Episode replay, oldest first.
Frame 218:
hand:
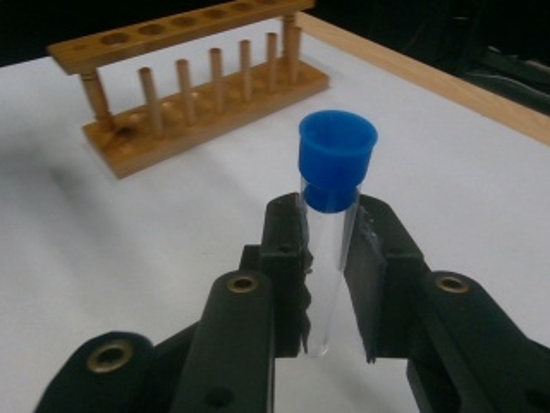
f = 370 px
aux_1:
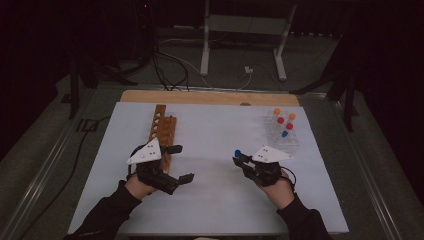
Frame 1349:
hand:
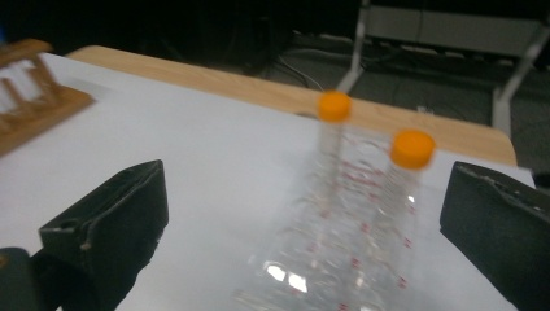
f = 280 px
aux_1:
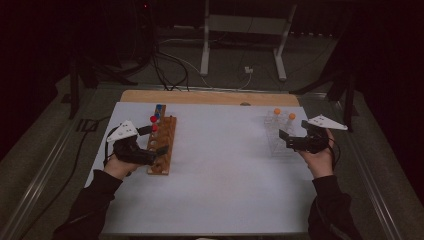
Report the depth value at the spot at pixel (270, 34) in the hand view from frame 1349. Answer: approximately 162.2 cm
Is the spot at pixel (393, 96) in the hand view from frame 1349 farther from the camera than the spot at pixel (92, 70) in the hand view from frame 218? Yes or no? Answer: yes
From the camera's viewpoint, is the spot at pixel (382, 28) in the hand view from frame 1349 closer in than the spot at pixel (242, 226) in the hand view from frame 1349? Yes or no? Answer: no
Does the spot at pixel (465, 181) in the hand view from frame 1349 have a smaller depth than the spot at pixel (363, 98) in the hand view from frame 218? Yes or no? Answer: yes
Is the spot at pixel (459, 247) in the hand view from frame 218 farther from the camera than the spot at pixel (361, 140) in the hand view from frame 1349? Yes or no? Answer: no
